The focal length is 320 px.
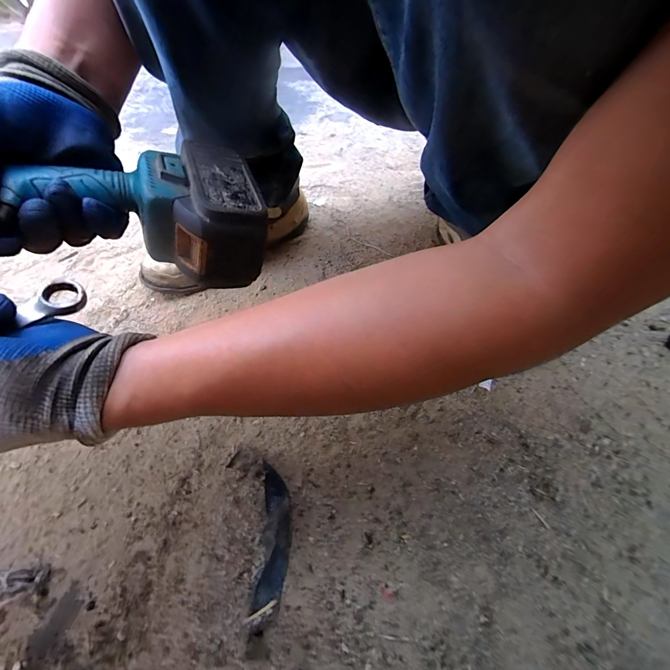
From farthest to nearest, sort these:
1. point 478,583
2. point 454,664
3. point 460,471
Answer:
point 460,471, point 478,583, point 454,664

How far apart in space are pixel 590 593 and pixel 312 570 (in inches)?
6.74

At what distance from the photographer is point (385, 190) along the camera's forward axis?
2.026 ft

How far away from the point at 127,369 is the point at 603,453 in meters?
0.338

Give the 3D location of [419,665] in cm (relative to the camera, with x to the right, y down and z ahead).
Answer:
(4.7, 18.5, 18.0)

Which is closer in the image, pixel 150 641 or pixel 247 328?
pixel 247 328

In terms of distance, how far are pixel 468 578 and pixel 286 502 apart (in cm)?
13.1

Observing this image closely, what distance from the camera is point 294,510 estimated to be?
24.0 centimetres

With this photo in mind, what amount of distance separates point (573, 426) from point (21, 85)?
1.545ft

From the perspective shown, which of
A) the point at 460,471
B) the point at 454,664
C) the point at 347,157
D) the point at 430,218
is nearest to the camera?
the point at 454,664

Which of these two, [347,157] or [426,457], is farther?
[347,157]

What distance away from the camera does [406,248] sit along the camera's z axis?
18.81 inches

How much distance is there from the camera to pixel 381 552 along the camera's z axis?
21.7 centimetres

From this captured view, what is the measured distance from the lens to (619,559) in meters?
0.207

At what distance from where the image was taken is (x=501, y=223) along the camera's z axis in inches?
6.10

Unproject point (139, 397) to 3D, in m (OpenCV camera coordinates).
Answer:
(-0.092, 0.030, 0.152)

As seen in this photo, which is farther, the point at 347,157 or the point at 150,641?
the point at 347,157

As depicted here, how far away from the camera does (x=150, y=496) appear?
25.6cm

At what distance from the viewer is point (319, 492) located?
0.810 feet

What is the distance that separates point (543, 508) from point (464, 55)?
27.2 centimetres

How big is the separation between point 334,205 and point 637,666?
609 millimetres

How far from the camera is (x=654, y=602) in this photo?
18.8 centimetres

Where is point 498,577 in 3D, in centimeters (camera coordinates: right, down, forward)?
(10.5, 15.5, 20.5)
